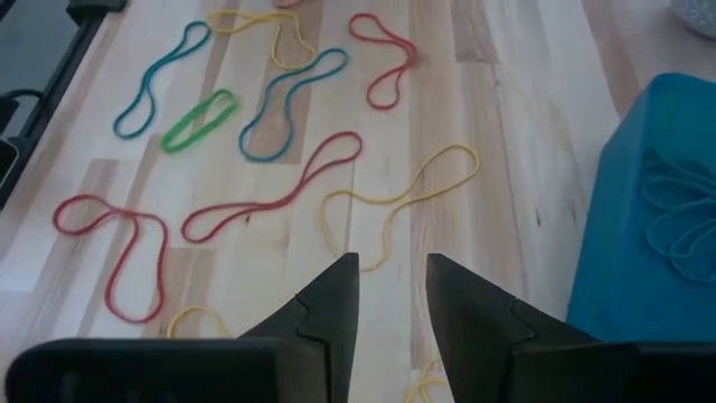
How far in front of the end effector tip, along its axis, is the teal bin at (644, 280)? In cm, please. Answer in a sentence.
Projected onto the approach axis, the distance from the fingertips to the teal bin at (644, 280) comes to 11.4 cm.
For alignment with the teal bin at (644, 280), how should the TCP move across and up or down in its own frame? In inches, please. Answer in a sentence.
To center the teal bin at (644, 280) on the tool axis, the gripper moves 7.2 in right and 3.1 in down.
